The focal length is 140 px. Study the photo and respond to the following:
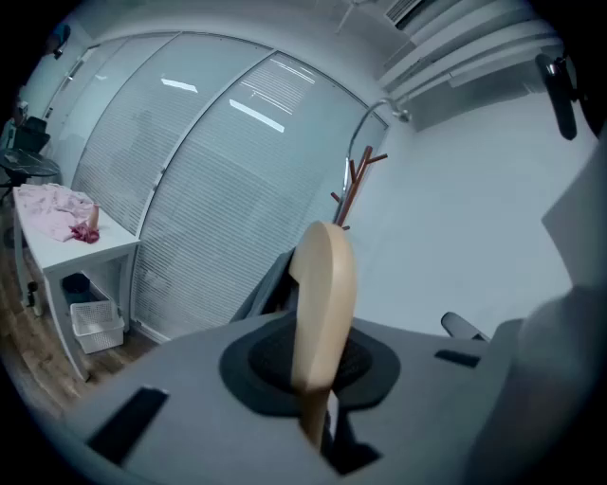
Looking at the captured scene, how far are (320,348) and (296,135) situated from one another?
82.9 cm

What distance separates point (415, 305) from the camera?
1.692 feet

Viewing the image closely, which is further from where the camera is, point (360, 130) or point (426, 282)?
point (360, 130)

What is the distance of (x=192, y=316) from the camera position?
64.6 centimetres

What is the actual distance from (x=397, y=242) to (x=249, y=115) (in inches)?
40.24

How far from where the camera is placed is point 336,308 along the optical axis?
0.07m

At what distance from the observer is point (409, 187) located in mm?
804

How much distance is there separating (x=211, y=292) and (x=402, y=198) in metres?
1.28

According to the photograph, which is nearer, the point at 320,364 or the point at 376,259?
the point at 320,364

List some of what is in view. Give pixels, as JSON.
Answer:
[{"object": "wire hook", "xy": [352, 133]}]

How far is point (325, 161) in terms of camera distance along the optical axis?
0.72 meters

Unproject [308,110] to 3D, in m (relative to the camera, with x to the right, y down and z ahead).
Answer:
(0.023, -0.734, 0.619)

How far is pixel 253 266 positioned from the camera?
0.71 m

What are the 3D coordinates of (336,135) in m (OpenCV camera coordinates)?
(0.184, -0.625, 0.707)

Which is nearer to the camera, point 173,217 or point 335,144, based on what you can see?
point 173,217

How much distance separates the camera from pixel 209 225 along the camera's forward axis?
59.3 centimetres

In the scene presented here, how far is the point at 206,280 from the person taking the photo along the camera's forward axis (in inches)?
25.27

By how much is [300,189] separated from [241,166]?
303 millimetres
